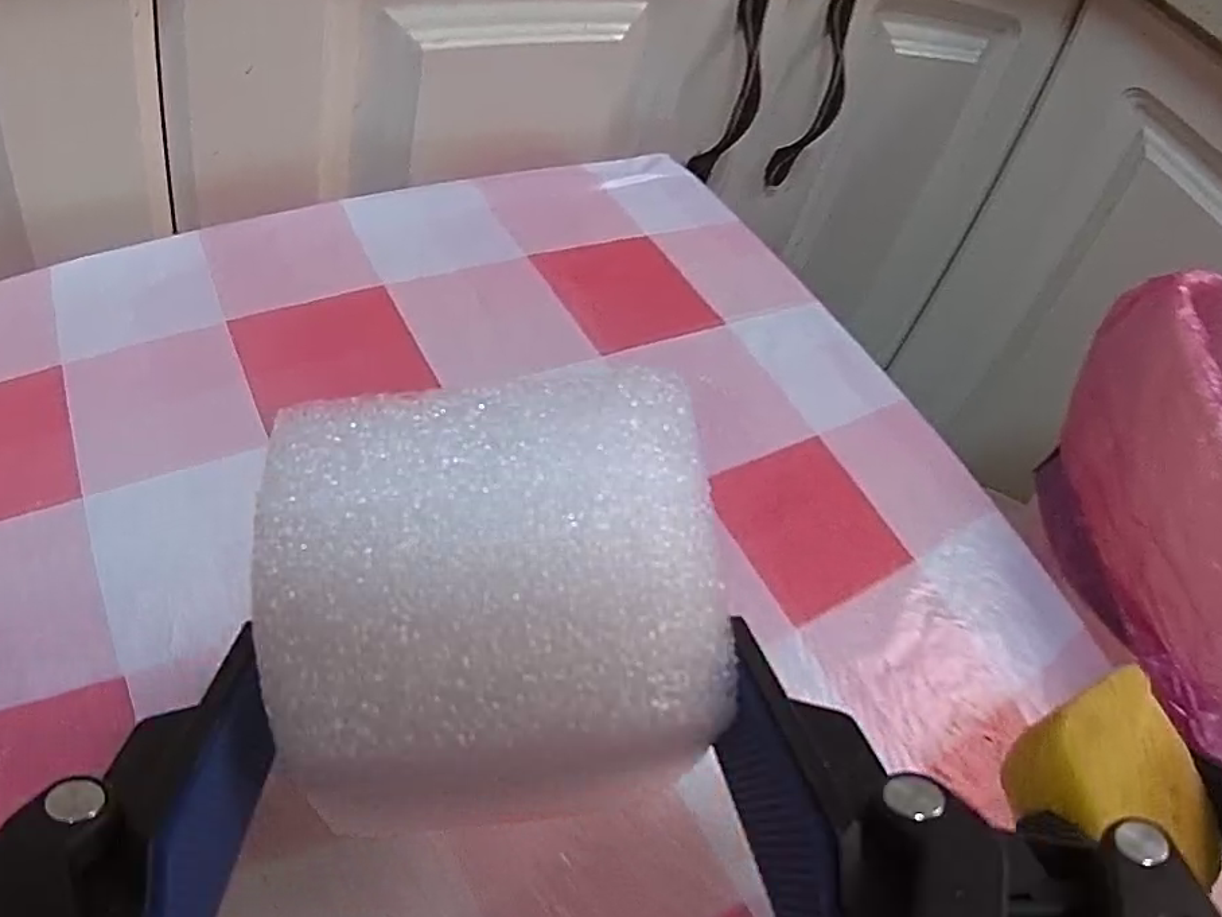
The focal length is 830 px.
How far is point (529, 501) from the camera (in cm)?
10.4
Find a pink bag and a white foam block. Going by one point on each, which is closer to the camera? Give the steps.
Pink bag: pixel (1183, 570), depth ≈ 22.1 cm
White foam block: pixel (487, 589), depth ≈ 9.8 cm
Compare the depths: 9.8 < 22.1
Closer to the camera: white foam block
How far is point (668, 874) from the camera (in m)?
0.172
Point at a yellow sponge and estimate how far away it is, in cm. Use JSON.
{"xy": [1101, 758], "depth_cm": 13.7}
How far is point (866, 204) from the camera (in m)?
0.517
